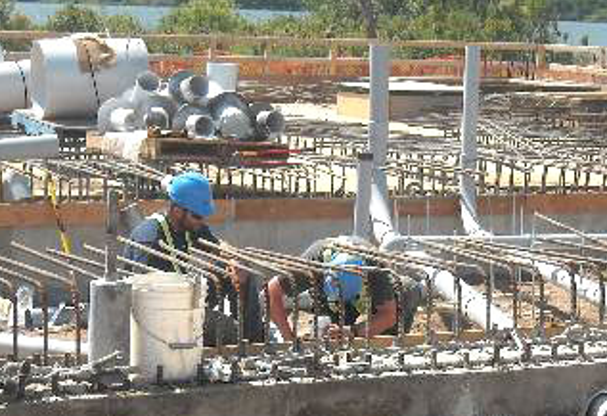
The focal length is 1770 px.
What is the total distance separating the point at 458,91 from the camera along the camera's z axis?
86.0 ft

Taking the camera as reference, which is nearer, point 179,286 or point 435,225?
point 179,286

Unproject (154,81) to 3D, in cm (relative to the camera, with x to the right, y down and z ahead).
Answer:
(-175, -148, 2067)

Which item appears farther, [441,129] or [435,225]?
[441,129]

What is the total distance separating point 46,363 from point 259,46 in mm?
28737

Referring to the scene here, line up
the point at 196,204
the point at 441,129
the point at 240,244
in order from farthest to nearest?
the point at 441,129 > the point at 240,244 > the point at 196,204

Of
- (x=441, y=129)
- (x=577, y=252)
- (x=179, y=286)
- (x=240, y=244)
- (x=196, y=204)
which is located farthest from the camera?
(x=441, y=129)

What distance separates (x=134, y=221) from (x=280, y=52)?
26.3 m

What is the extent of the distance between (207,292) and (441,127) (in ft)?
43.9

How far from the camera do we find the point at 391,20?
5352 cm

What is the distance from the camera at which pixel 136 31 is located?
40079mm

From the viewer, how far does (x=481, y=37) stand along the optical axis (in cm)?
4768

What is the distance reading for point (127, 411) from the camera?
9.43 m

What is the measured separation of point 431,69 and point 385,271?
22.6 metres

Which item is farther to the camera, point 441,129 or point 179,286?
point 441,129

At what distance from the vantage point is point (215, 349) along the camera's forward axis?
33.9ft

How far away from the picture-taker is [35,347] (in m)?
10.7

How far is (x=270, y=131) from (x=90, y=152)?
1926mm

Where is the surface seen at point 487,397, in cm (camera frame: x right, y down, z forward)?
(107, 111, 1030)

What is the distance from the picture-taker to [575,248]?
1410 cm

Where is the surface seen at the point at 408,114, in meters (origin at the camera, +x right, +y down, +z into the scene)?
(1.53, -1.37, 25.78)

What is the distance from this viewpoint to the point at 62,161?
54.5 feet

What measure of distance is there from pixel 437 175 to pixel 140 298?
9377 mm
